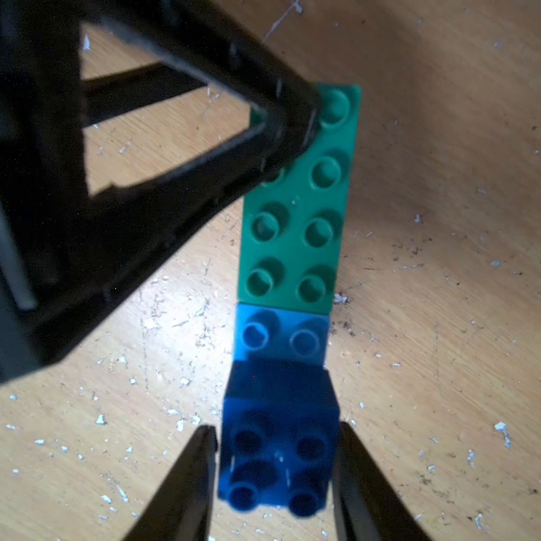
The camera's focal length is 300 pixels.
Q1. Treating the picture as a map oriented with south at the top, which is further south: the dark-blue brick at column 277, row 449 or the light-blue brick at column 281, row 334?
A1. the light-blue brick

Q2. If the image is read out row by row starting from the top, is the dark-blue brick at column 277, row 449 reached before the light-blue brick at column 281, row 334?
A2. no

